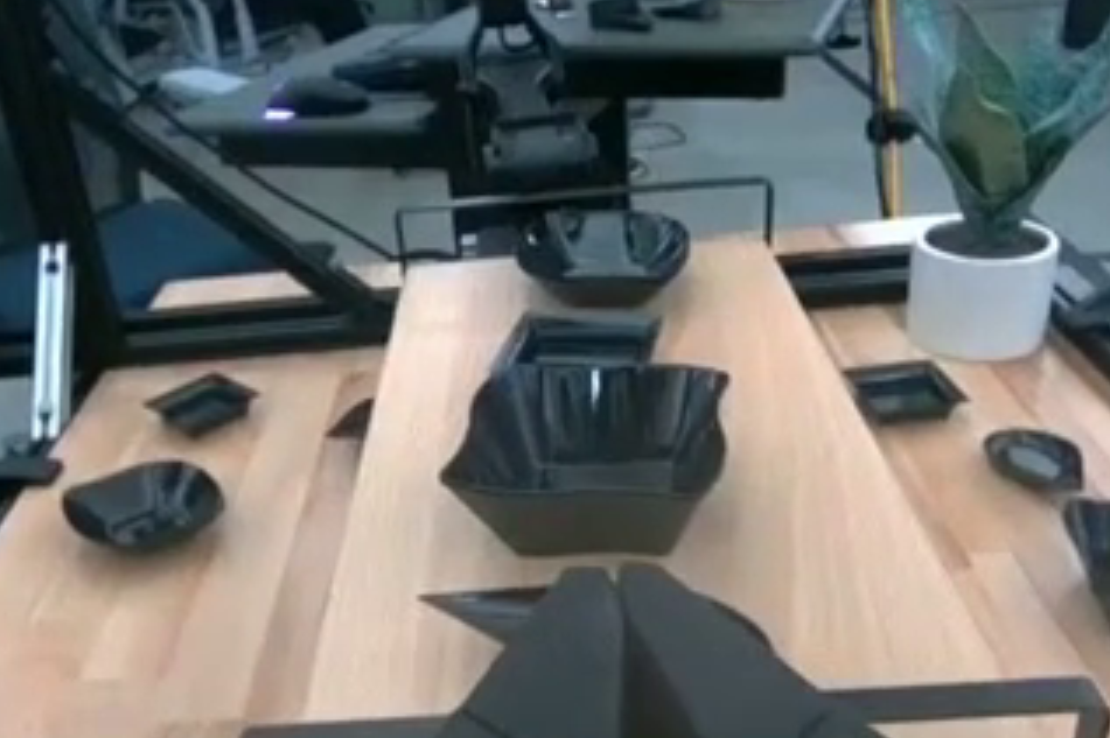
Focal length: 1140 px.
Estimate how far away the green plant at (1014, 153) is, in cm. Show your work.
Real span ≈ 13.7 cm
Edges: (1002, 256), (1028, 44)
Span in pixels = sqrt((1028 - 1002)^2 + (256 - 44)^2) = 214 px
Distance from the camera = focal length * real span / span in pixels = 1140 * 13.7 / 214 = 73.0 cm
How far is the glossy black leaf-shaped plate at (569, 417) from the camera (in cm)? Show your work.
Real span ≈ 8.7 cm
Edges: (453, 459), (723, 459)
Span in pixels = 723 - 453 = 270 px
Distance from the camera = focal length * real span / span in pixels = 1140 * 8.7 / 270 = 36.7 cm
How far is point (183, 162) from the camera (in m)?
0.83
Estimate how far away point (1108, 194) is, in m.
3.34
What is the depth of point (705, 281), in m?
0.57
